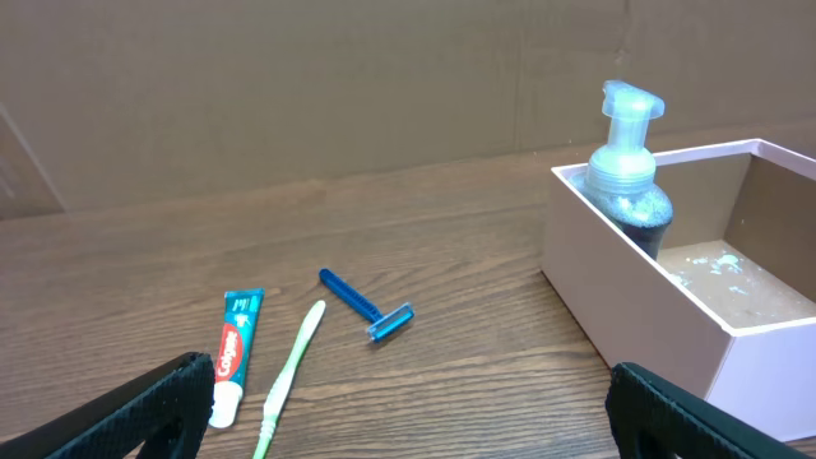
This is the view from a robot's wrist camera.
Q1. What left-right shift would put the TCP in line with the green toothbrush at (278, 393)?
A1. 91 millimeters left

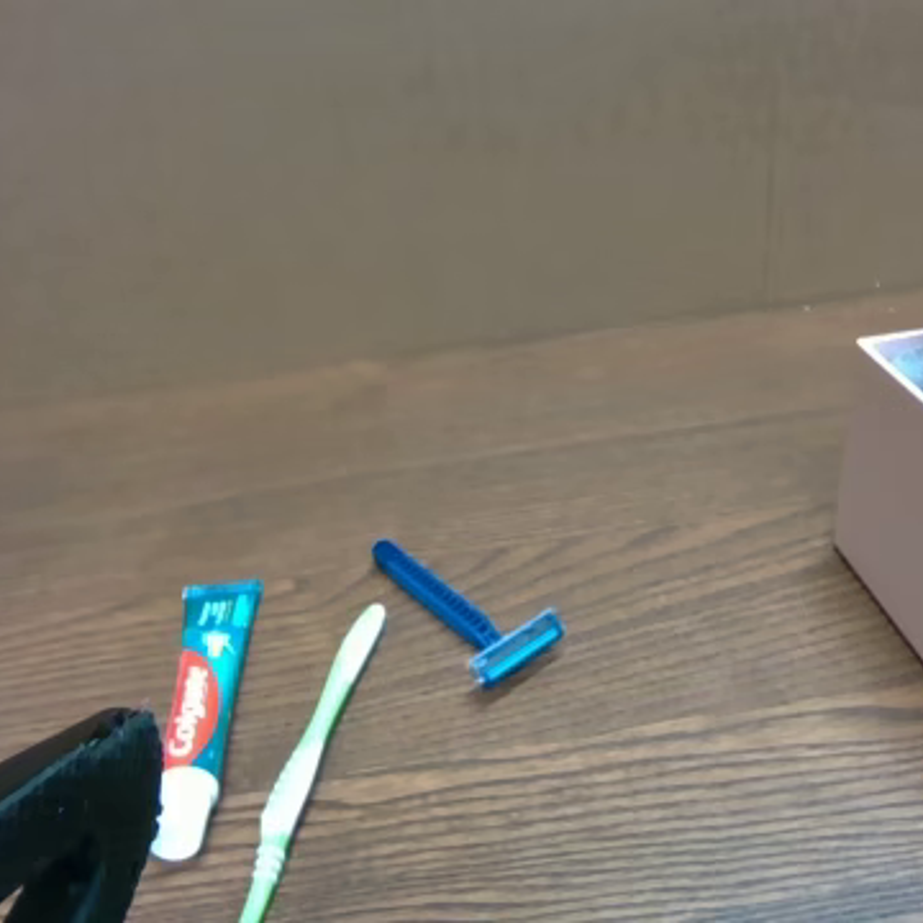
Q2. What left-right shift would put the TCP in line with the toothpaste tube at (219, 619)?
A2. 143 millimeters left

